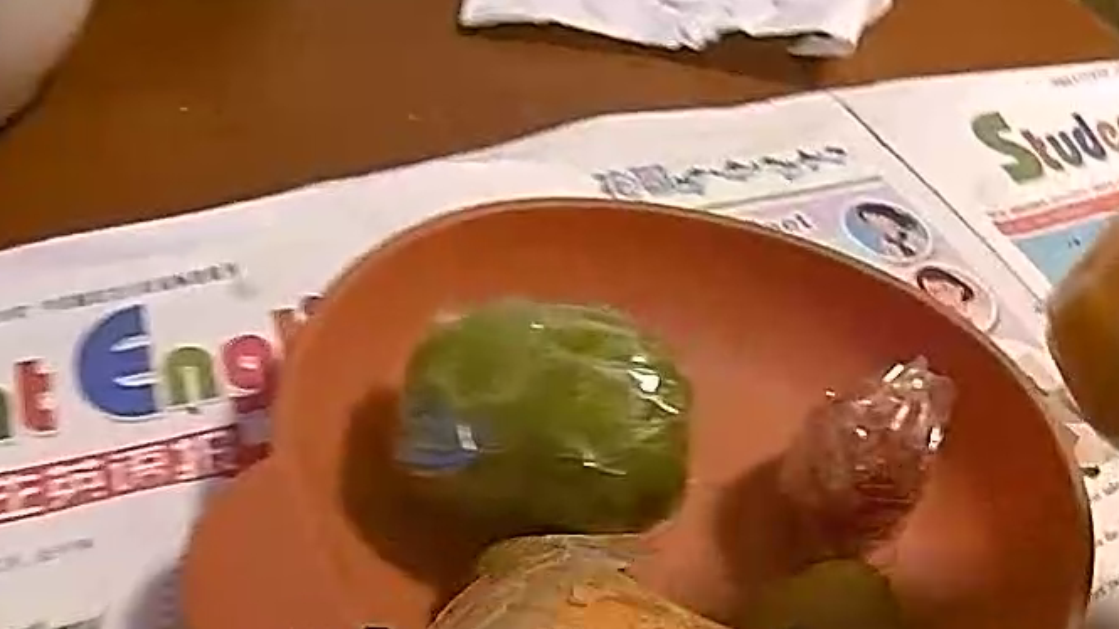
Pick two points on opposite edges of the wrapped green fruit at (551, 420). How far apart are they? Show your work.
Real span ≈ 5.2 cm
Edge pixels: (391, 420), (692, 420)
Span in pixels = 692 - 391 = 301 px
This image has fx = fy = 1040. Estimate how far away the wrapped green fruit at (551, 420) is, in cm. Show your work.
Distance = focal length × real span / span in pixels = 1040 × 5.2 / 301 = 18.0 cm
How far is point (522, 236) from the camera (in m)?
0.224
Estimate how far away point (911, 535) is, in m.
0.208
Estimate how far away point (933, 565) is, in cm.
20.2
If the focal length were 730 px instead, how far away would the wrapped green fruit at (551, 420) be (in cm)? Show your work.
Distance = focal length × real span / span in pixels = 730 × 5.2 / 301 = 12.6 cm
